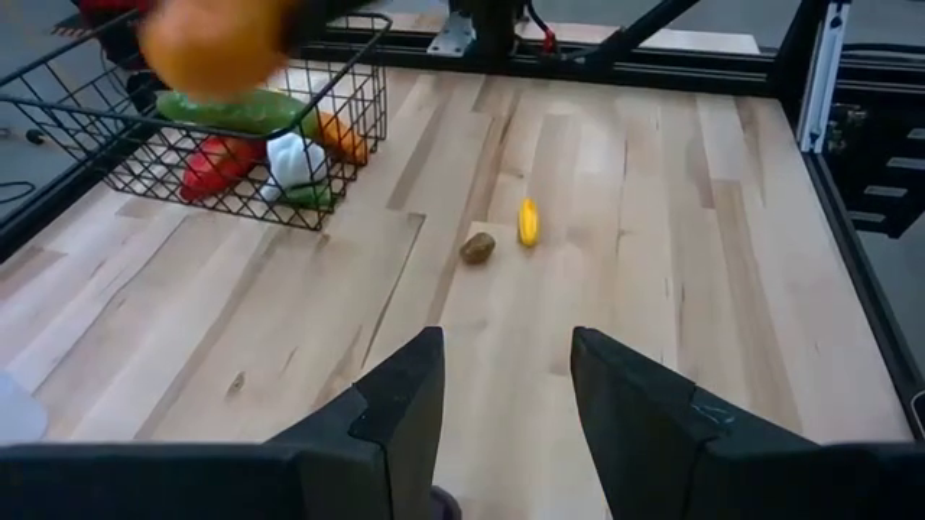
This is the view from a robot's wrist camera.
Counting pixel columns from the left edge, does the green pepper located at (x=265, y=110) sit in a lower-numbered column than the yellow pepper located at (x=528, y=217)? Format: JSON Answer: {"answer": "yes"}
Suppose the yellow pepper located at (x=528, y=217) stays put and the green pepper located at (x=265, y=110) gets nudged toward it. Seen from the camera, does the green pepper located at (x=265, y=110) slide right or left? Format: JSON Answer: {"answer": "right"}
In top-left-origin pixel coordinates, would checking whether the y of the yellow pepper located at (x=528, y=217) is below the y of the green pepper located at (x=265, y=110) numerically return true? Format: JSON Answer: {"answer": "no"}
